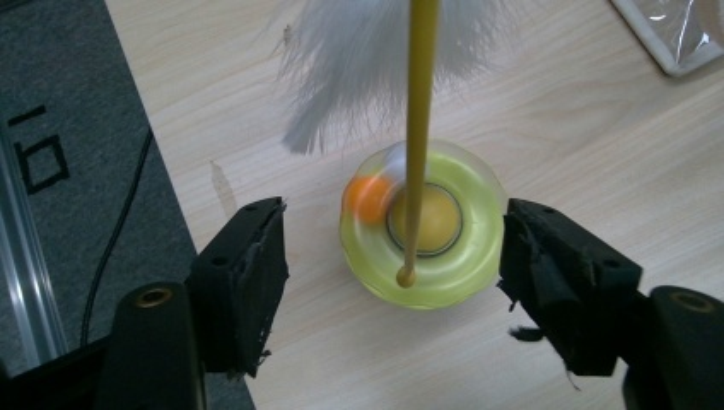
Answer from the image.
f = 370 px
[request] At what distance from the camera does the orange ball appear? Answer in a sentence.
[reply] Measured from the camera, the orange ball is 183 mm away.
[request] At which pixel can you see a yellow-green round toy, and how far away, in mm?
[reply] (444,222), 177 mm
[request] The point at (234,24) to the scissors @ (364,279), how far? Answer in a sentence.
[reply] I don't see the scissors anywhere in the frame.
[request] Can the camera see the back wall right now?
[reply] No
